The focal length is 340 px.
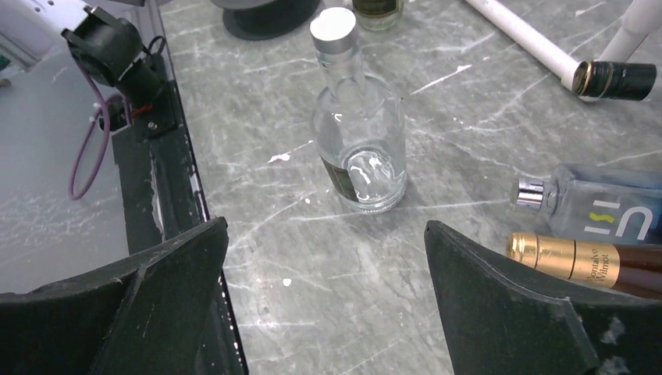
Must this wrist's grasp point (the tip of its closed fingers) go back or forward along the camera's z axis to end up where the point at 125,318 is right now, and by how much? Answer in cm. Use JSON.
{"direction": "back", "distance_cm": 7.0}

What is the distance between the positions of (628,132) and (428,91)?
24.6 centimetres

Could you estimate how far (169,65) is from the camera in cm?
63.1

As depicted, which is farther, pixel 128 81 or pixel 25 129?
pixel 25 129

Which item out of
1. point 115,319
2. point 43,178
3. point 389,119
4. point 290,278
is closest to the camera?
point 115,319

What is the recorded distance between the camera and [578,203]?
11.36 inches

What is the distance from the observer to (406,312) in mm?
367

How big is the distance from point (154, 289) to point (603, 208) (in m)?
0.334

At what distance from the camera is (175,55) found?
2.109 ft

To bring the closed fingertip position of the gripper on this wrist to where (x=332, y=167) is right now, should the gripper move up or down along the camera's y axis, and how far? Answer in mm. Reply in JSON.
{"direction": "up", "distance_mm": 37}

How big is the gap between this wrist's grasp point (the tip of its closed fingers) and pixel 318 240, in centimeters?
27.8

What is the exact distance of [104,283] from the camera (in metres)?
0.078

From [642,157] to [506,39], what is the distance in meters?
0.240

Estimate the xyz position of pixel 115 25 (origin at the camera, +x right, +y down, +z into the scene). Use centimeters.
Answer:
(-31.5, -22.8, 47.7)

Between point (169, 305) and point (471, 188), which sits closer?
point (169, 305)

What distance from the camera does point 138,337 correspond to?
0.278 ft

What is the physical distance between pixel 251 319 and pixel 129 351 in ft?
1.110

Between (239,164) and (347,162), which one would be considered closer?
(347,162)

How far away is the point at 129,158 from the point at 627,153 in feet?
2.266

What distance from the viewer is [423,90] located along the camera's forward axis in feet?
1.610

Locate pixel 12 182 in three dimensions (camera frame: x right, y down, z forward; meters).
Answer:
(-0.555, -0.006, 0.573)

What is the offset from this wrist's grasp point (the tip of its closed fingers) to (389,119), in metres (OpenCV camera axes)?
(0.053, -0.079, 0.158)

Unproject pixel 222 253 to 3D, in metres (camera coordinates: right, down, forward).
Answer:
(-0.049, 0.029, 0.146)

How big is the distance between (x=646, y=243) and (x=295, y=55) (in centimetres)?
51.8

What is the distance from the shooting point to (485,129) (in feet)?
1.456

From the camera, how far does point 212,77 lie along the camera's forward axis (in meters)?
0.593

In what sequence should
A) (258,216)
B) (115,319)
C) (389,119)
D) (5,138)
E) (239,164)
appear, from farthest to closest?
(5,138) > (239,164) > (258,216) > (389,119) > (115,319)
